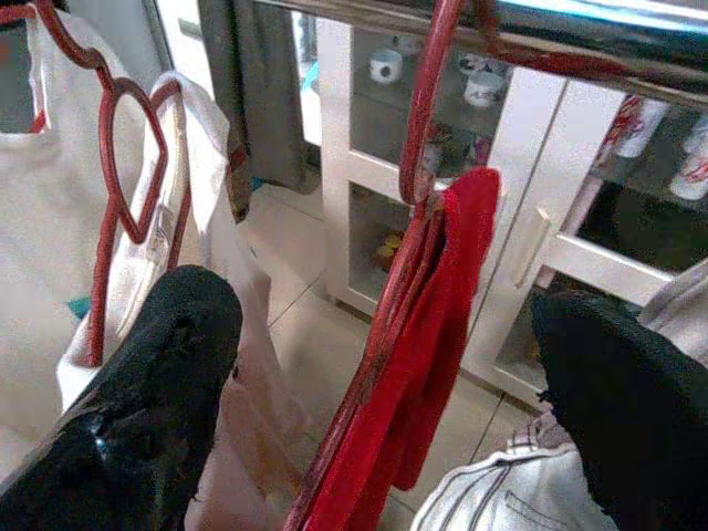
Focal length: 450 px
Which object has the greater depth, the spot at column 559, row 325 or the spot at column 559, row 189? the spot at column 559, row 189
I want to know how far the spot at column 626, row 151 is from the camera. about 23.0 inches
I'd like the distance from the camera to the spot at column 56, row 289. about 13.1 inches
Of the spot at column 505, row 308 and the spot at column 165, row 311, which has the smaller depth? the spot at column 165, row 311
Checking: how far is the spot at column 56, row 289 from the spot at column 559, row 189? about 22.6 inches
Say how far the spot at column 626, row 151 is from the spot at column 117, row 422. about 26.5 inches
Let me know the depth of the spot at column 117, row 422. about 2.4 inches
